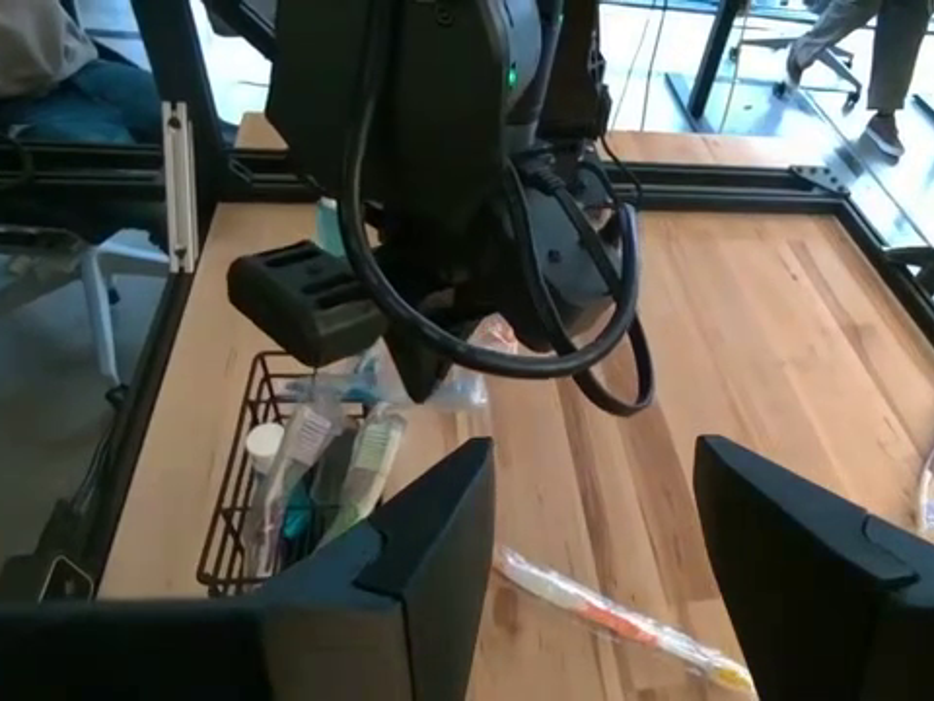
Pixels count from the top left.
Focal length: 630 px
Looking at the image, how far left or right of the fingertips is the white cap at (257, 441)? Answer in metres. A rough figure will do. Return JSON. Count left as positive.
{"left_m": 0.18}
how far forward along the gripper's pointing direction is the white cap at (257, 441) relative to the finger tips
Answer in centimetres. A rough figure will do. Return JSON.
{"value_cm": 22}
